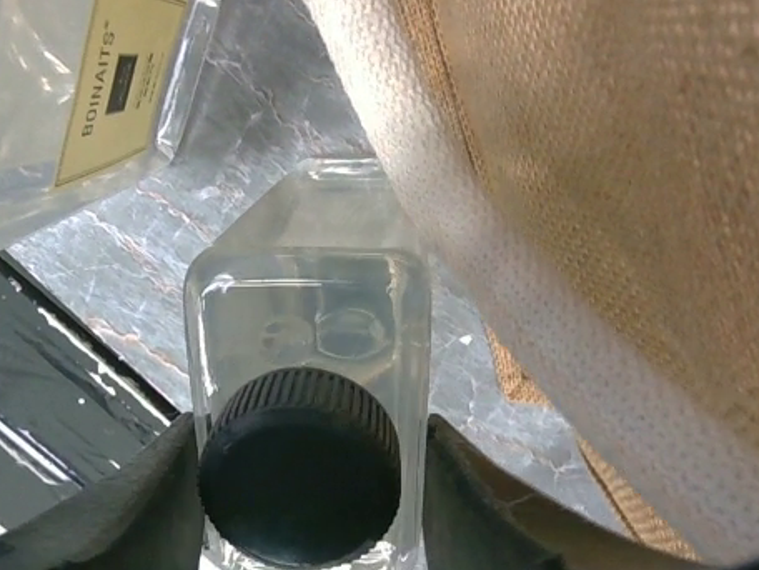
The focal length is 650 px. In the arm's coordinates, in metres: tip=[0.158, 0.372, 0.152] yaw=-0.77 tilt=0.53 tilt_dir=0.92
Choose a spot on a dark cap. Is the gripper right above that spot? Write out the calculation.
Dark cap: at (300, 475)
Where the gripper would land: (313, 435)
Offset right in the picture ≈ 0.000 m
Offset up in the picture ≈ 0.010 m (as if seen from straight overhead; perspective puts the point's pixel below the landing spot)
Picture right, in the arm's axes = (cos(yaw), sin(yaw)) = (cos(-0.77), sin(-0.77)) = (0.718, -0.696)
Picture up, in the arm's axes = (-sin(yaw), cos(yaw)) = (0.696, 0.718)
Move = offset right × picture right + offset up × picture up = 0.000 × (0.718, -0.696) + 0.010 × (0.696, 0.718) = (0.007, 0.007) m
Goal = tip + move = (0.158, 0.372) + (0.007, 0.007) = (0.165, 0.379) m
Length of the move = √(0.007² + 0.007²) = 0.010 m
Lined up (within 0.02 m)? 0.010 < 0.02, so yes
